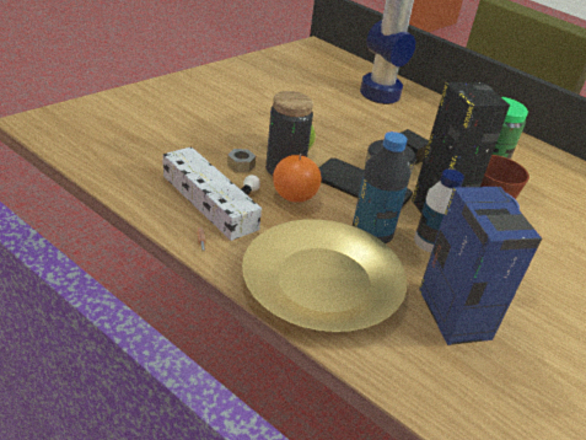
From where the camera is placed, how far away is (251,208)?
78.7 cm

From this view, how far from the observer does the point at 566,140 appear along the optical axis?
3.677 feet

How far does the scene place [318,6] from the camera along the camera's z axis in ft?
4.655

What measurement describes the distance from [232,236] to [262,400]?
2.264ft

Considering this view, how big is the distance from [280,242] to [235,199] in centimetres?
8.7

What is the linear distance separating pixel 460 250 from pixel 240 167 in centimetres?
41.1

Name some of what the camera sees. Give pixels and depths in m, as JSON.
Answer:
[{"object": "box", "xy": [477, 263], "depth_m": 0.601}, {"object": "nut", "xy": [241, 160], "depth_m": 0.918}]

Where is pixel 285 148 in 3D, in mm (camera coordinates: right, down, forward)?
(-9, -108, 881)

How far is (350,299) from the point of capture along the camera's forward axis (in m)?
0.715

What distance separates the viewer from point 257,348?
4.820 ft

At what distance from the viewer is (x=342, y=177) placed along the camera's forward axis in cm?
93.5

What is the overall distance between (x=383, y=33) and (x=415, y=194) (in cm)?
40.4

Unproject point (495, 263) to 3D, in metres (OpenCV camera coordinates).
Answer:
(0.220, 0.047, 0.597)

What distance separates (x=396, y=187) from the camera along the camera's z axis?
0.758 metres

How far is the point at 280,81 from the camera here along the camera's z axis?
48.09 inches
